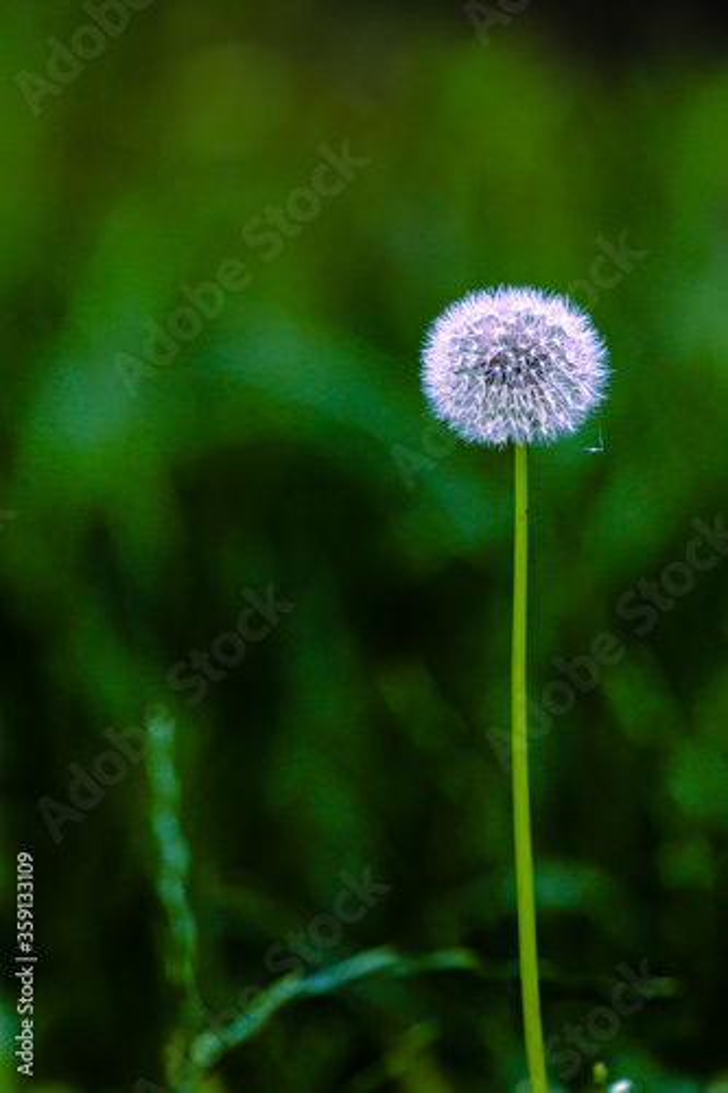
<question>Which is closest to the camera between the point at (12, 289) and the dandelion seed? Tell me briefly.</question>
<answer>The dandelion seed.</answer>
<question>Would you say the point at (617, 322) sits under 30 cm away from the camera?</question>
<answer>no</answer>
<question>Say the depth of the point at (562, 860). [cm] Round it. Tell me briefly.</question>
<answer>About 53 cm.</answer>
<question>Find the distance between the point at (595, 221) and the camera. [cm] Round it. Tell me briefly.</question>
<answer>I'd estimate 58 cm.</answer>
